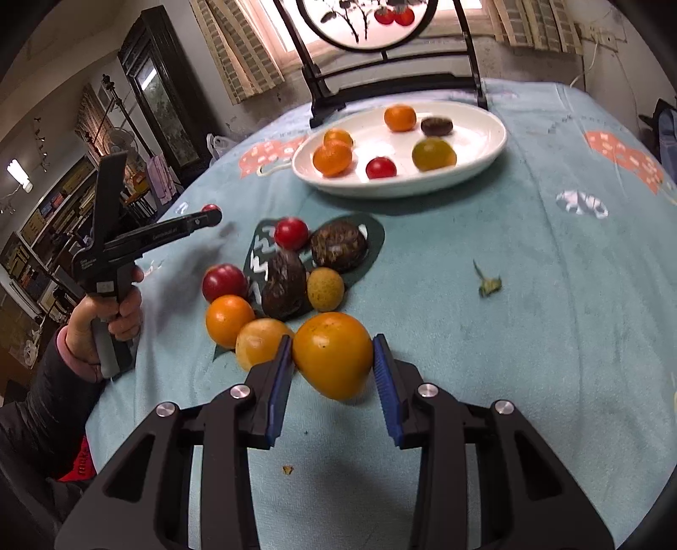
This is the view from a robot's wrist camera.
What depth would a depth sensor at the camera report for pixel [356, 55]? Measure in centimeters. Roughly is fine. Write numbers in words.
Eighty-three centimetres.
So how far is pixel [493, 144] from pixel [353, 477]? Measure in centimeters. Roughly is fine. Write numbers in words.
Thirty centimetres.
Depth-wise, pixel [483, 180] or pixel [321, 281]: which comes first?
Pixel [321, 281].
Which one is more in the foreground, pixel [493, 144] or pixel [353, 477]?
Pixel [353, 477].
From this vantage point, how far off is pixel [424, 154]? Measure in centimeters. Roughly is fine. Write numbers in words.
Twenty centimetres.
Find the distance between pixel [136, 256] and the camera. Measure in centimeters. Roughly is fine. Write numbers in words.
Seventeen centimetres.
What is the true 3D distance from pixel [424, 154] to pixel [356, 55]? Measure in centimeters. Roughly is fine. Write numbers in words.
One hundred six centimetres.
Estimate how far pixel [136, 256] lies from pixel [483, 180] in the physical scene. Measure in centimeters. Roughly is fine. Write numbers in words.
Thirty-two centimetres.
